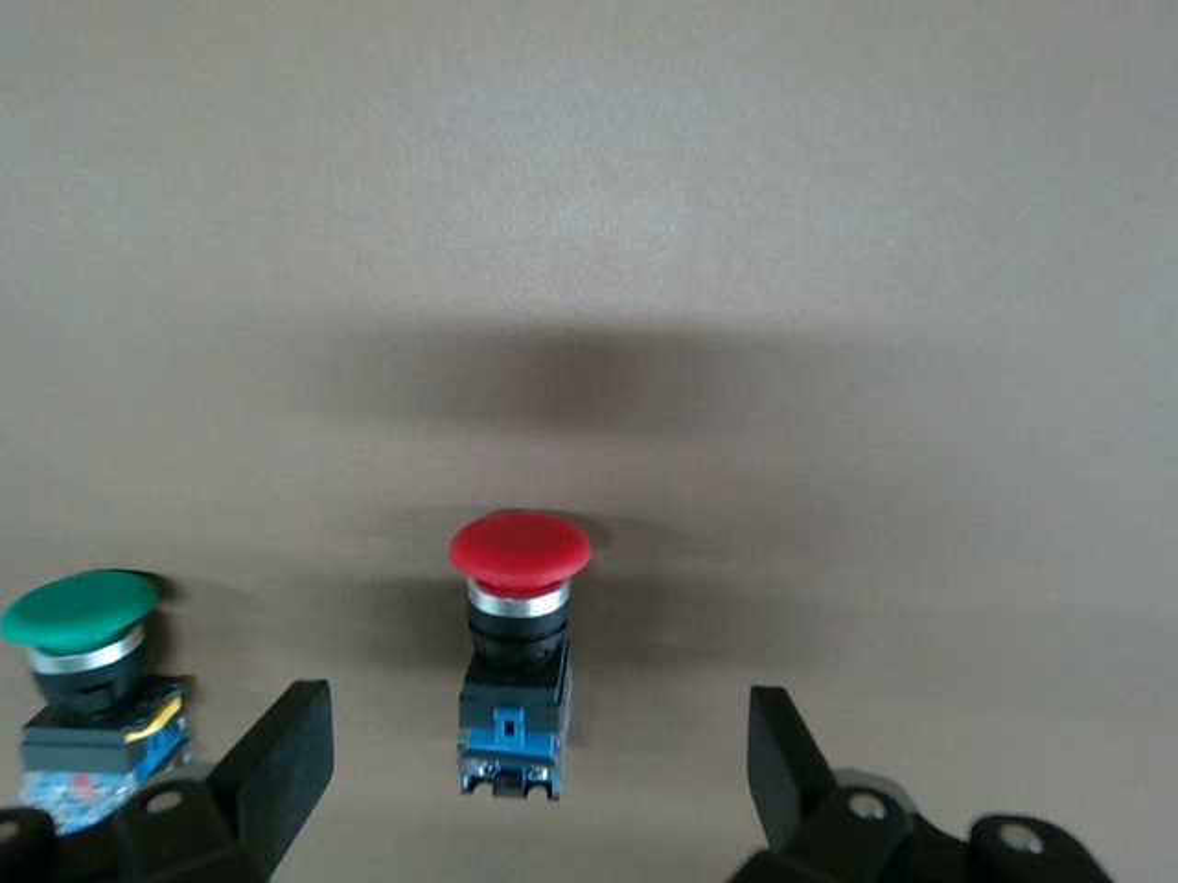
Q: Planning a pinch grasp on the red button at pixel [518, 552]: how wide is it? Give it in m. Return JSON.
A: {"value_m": 0.038}
